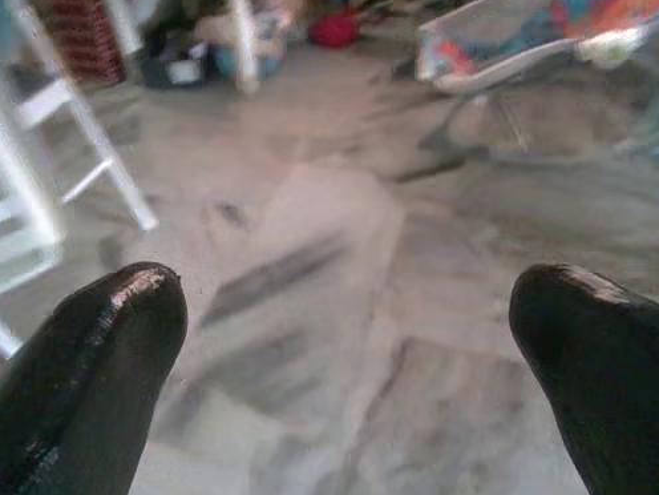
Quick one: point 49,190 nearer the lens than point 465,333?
yes

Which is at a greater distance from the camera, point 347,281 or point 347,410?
point 347,281

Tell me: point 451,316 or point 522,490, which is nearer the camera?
point 522,490

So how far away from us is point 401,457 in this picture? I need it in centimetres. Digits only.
86

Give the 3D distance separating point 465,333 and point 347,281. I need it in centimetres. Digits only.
25

